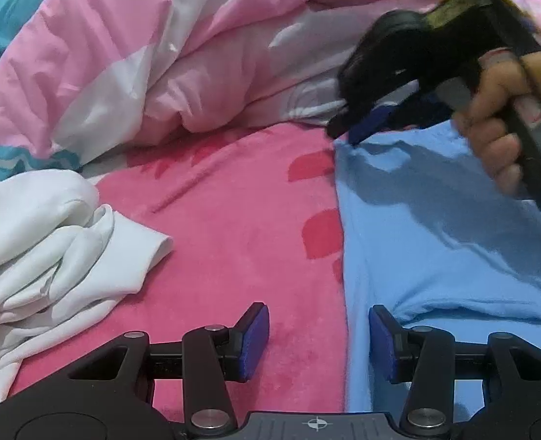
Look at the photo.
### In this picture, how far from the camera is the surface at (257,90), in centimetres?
34.1 centimetres or so.

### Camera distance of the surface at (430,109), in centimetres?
It's about 24.0 centimetres away.

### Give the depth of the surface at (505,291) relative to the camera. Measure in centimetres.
Looks like 15.6 centimetres.

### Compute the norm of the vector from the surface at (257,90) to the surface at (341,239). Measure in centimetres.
Around 19.1 centimetres.

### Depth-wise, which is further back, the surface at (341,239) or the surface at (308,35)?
The surface at (308,35) is the more distant one.

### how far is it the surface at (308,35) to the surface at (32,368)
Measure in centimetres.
About 33.6 centimetres apart.

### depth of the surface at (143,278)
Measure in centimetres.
Roughly 19.7 centimetres.

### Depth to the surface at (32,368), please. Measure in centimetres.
Approximately 15.4 centimetres.

